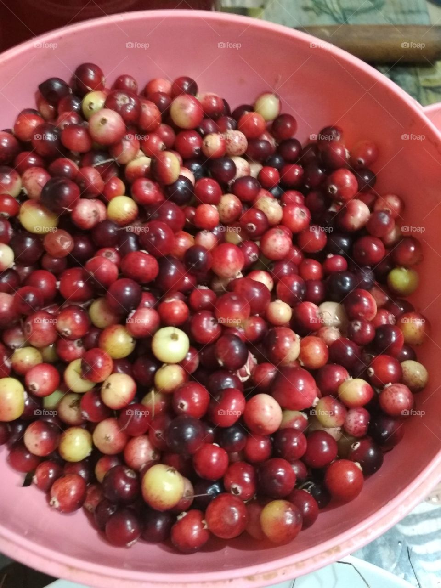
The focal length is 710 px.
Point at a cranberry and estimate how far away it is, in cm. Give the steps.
Position in the image: (294, 388)
Edge pixels: (277, 374), (312, 404)
Apparent size = sqrt((312 - 277)^2 + (404 - 374)^2) = 46 px
Real size: about 1.5 cm
Distance from the camera = focal length * real size / apparent size = 710 * 1.5 / 46 = 23.2 cm
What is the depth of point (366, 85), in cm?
26.6
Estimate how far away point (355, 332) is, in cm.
24.9
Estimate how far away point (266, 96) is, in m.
0.282
